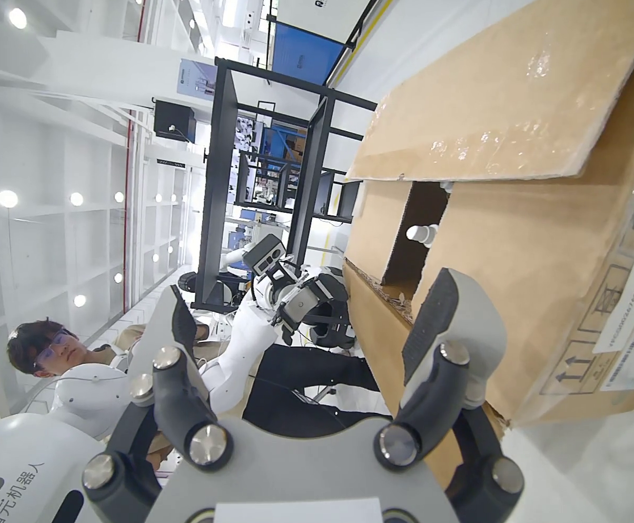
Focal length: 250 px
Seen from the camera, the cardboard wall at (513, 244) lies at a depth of 0.13m.
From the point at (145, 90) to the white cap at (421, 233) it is 3.90m.
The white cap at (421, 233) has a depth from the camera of 0.26m.
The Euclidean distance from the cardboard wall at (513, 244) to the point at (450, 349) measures 0.10m.
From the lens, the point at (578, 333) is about 0.11m away.
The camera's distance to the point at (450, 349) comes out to 0.07m.
